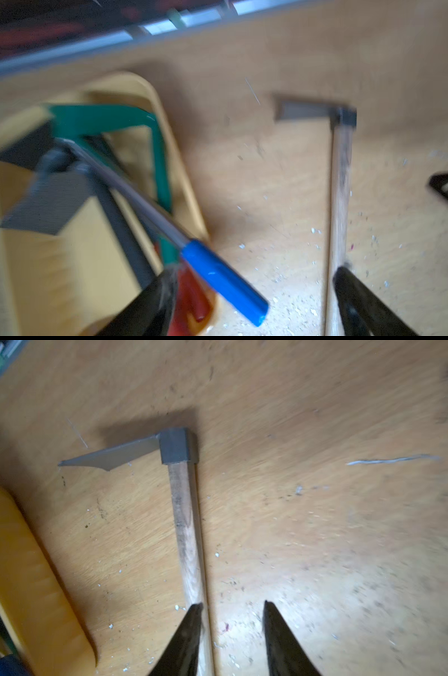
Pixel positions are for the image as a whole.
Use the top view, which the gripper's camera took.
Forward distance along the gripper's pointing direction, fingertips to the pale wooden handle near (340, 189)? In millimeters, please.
202 mm.

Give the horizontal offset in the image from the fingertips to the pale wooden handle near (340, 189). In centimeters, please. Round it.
Roughly 15 cm to the right.

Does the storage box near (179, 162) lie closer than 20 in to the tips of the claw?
yep

